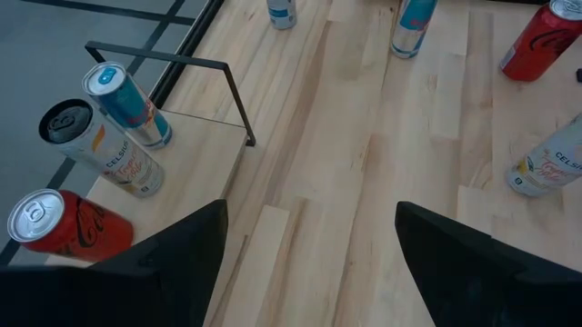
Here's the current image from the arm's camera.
Input: Does a 120 millimeters opening suffice to grasp the red Coca-Cola can at <59, 225> across its width? Reply YES or NO.
Output: YES
Input: Can the hand, opened 20 millimeters, get around the pale can at <75, 128>? Reply YES or NO.
Output: NO
Input: Which sits in front relative to the camera, the white-and-blue canned beverage at <110, 85> or the pale can at <75, 128>?
Output: pale can
Input: Looking at this picture, how long is the pale can at <75, 128>, in mm? Leave out the unit.
Output: 158
